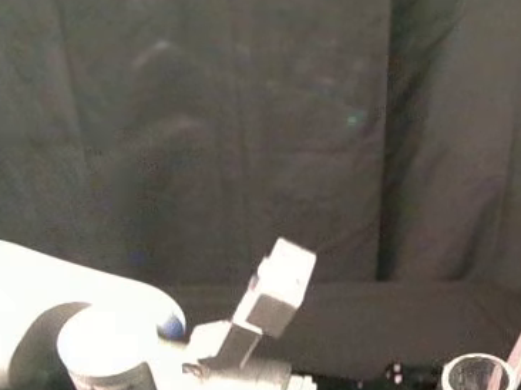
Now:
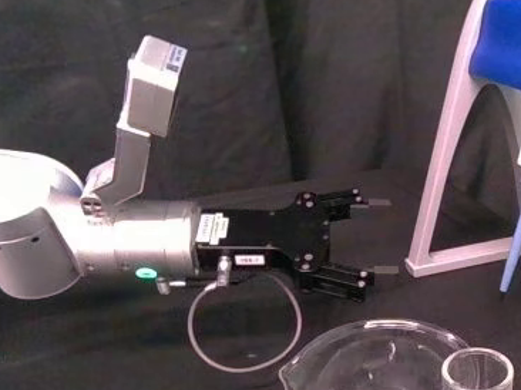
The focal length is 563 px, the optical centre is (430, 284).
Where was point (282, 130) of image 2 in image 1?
[377, 233]
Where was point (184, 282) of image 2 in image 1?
out of view
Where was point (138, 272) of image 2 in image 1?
out of view
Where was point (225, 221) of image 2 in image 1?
[313, 388]
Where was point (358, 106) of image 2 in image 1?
[455, 219]
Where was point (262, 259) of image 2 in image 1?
out of view
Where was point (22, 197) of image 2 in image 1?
[129, 347]
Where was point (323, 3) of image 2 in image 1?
[441, 122]
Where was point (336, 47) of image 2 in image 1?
[445, 163]
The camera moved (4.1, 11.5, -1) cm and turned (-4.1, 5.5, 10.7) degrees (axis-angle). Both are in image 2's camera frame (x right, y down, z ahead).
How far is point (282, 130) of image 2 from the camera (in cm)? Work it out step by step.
Match in image 1: (377, 233)
Lens distortion: small
With the camera's turn undone = (377, 233) rotated by (4.1, -5.5, -10.7) degrees = (309, 207)
Shift in y = 207 - 130 = 77 px
Pixels from centre = 207 - 284 = -77 px
Depth = (focal length · move down - pixels from centre · move ahead) / shift = (563 · 11.5 - (-77) · (-1)) / 77 = (6474.5 - 77) / 77 = 6397.5 / 77 = 83.1 cm
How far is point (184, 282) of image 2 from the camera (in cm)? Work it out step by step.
Match in image 1: out of view, so can't triangulate
Depth ≈ 44.5 cm
